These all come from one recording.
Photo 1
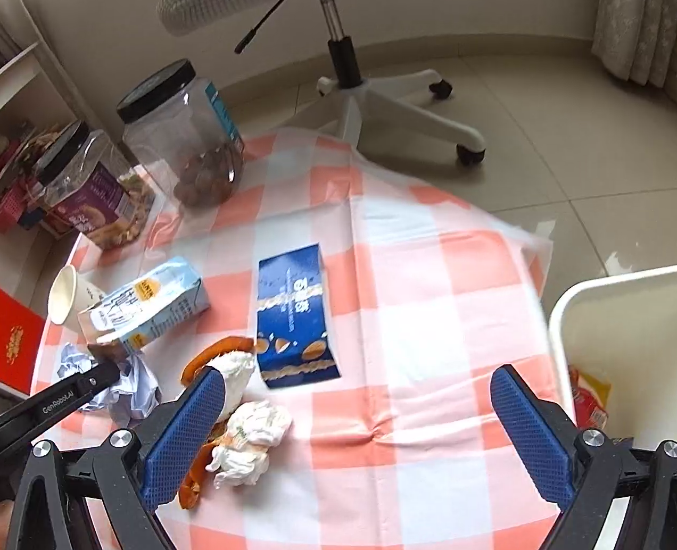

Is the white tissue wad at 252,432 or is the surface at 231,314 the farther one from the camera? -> The surface at 231,314
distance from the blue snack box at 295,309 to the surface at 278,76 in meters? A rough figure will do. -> 1.11 meters
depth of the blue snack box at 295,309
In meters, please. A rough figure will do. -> 0.24 meters
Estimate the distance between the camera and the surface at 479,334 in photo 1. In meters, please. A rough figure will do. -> 0.21 meters
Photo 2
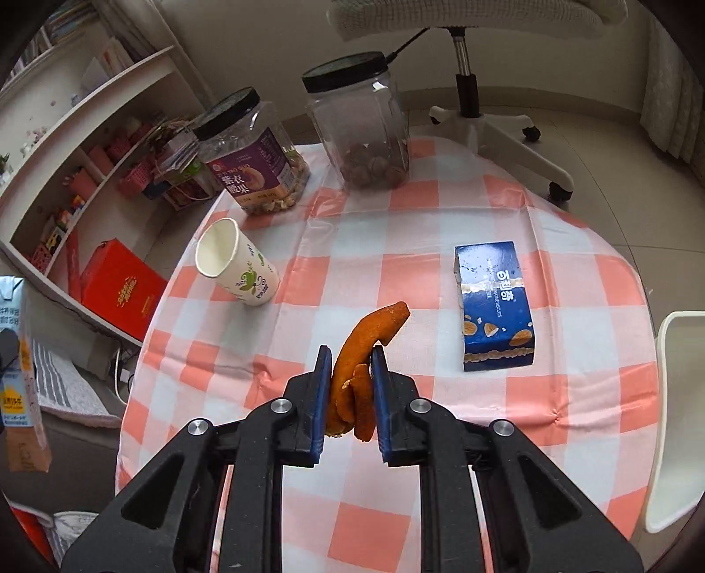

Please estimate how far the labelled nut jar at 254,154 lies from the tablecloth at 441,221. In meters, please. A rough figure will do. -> 0.23 meters
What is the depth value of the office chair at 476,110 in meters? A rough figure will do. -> 0.51 meters
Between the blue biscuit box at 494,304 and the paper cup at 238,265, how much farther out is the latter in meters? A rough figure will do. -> 0.03 meters
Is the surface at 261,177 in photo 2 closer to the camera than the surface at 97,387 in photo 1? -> No
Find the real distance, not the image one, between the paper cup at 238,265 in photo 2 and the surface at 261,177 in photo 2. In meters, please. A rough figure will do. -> 0.15 meters
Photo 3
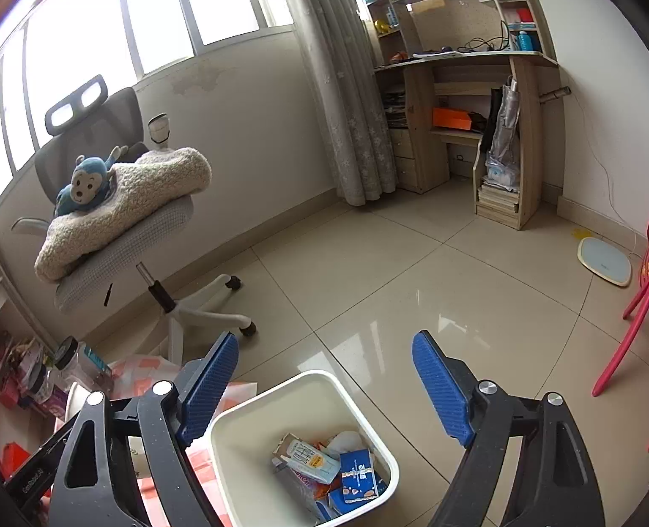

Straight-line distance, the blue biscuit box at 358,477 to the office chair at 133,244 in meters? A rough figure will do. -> 0.65 meters
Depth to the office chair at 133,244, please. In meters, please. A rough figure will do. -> 0.47 meters
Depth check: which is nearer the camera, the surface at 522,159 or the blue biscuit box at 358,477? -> The blue biscuit box at 358,477
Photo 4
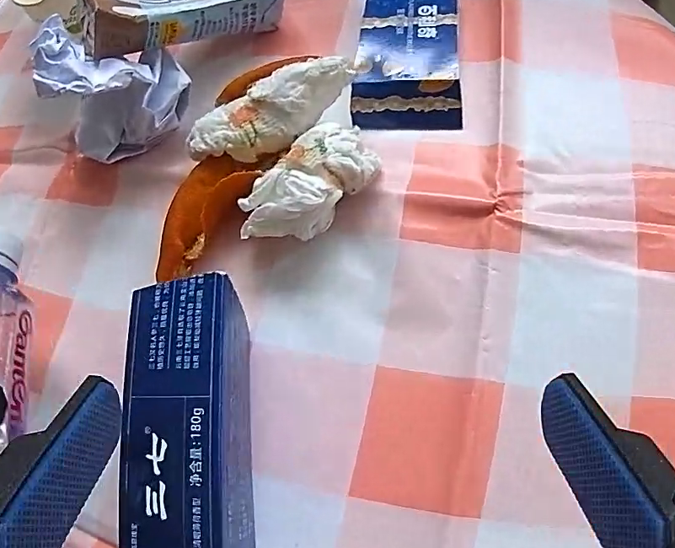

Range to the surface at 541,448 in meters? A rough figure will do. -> 0.19 meters
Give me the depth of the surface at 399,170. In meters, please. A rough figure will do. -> 0.25 meters
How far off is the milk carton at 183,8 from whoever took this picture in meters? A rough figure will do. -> 0.25 meters
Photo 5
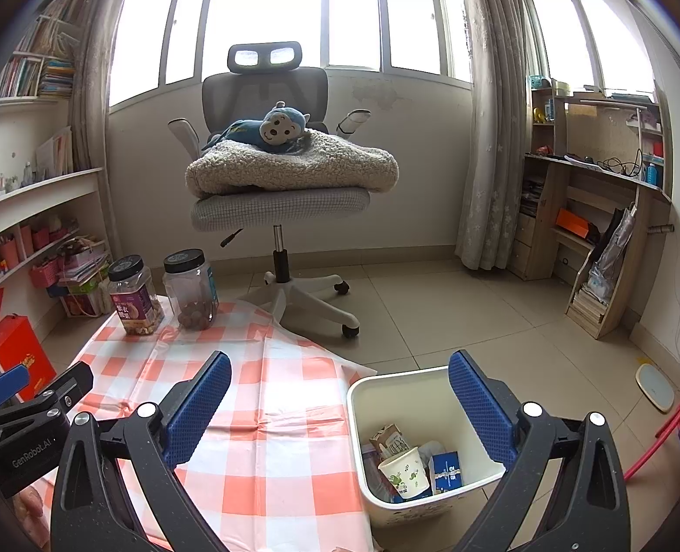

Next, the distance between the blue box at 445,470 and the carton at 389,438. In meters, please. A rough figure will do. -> 0.13 meters
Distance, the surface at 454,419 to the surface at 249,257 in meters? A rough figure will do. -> 1.27 meters
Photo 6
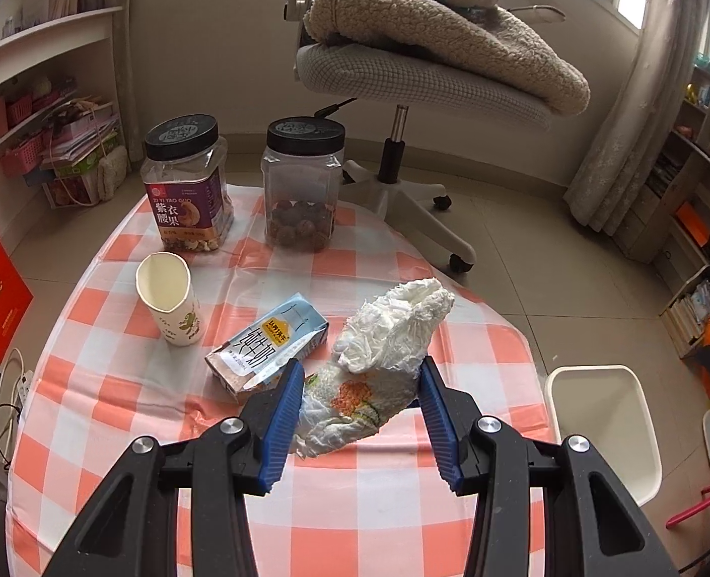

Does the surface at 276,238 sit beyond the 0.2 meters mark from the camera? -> Yes
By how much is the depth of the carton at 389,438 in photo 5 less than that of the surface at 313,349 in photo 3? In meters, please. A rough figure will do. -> 0.31 meters
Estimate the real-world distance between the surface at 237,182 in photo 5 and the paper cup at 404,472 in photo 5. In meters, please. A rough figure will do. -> 0.69 meters
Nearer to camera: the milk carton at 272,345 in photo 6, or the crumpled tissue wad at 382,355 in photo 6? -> The crumpled tissue wad
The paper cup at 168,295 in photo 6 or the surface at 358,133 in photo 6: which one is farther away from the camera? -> The surface at 358,133 in photo 6
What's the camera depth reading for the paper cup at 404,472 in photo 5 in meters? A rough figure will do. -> 0.35 meters
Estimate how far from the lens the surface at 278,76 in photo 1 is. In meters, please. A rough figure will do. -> 1.03 meters
